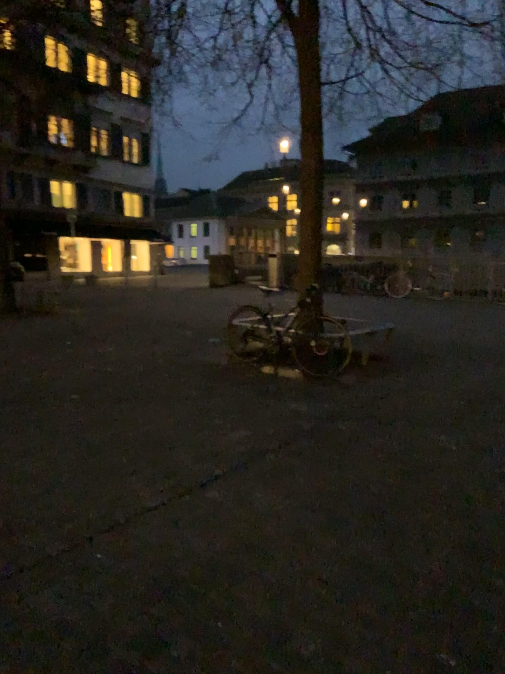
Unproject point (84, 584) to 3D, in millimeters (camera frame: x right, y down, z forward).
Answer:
(-664, 1011, 2229)

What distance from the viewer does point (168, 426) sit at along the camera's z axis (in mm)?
4254

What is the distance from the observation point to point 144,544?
254cm

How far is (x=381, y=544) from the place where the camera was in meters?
2.59

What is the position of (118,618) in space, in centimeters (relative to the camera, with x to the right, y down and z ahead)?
(-48, 104, 202)

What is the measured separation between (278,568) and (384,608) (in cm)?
46

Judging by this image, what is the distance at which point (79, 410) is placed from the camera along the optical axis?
181 inches

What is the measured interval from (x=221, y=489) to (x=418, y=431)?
1.77 m

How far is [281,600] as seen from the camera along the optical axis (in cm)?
216

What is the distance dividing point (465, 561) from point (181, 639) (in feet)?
4.34

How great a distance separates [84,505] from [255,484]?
0.95m

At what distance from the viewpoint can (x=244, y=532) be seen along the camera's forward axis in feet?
8.81

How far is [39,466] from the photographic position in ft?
11.2

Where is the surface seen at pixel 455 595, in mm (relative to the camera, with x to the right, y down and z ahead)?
(809, 1053, 2229)

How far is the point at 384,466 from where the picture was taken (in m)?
3.56

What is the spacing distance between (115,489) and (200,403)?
5.96 ft

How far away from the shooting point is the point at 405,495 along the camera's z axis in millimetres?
3141
